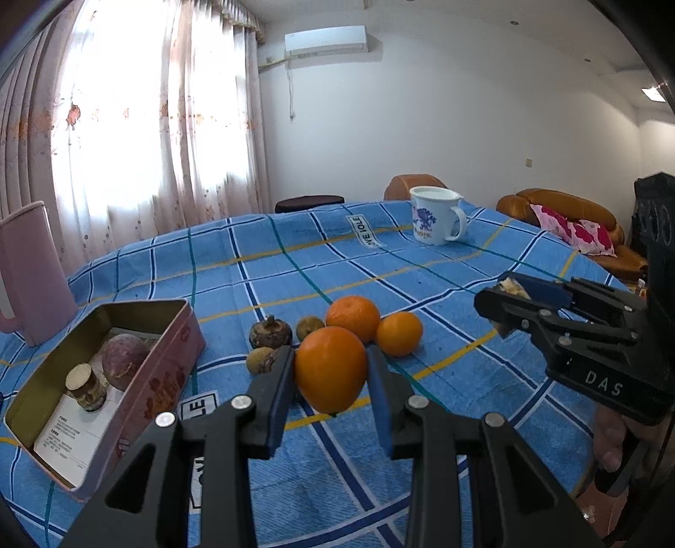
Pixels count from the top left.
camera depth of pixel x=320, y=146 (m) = 2.270
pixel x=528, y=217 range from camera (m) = 1.824
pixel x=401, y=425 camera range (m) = 0.070
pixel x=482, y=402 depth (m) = 0.145
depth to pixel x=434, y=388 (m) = 0.165
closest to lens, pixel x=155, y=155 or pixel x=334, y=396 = pixel x=334, y=396
